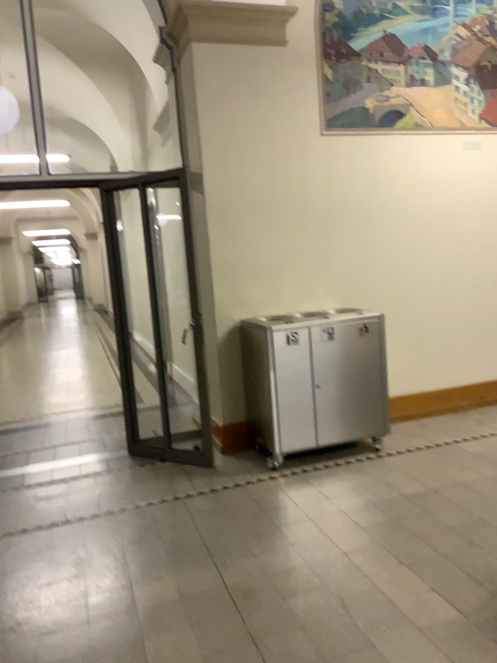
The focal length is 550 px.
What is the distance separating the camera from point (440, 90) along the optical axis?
14.9 ft

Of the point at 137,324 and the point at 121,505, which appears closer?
the point at 121,505

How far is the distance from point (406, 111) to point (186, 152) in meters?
1.83

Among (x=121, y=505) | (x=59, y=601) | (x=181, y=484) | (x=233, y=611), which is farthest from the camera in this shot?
(x=181, y=484)

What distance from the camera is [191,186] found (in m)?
4.10

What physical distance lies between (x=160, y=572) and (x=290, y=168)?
296 centimetres

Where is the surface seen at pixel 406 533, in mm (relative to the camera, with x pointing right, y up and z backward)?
(807, -1061, -2801)

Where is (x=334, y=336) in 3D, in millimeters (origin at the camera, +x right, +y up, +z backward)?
(596, -86, -3799)

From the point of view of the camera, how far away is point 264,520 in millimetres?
3092

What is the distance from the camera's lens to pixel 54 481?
389 cm

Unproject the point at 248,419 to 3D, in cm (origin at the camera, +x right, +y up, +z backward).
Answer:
(1, -75, -432)

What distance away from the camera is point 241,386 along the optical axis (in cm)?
427

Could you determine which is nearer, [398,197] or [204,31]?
[204,31]

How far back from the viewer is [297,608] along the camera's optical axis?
2273 millimetres

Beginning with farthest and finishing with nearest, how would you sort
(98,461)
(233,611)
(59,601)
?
(98,461) → (59,601) → (233,611)

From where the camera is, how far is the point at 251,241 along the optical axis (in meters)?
4.19

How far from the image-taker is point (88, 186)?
409 centimetres

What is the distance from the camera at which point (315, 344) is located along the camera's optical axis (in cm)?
376

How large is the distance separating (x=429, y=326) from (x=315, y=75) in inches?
88.5

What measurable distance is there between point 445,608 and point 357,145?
337 cm

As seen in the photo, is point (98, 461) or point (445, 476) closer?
point (445, 476)

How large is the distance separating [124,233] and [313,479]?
2.36 m

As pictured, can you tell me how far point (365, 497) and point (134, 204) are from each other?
9.13 feet
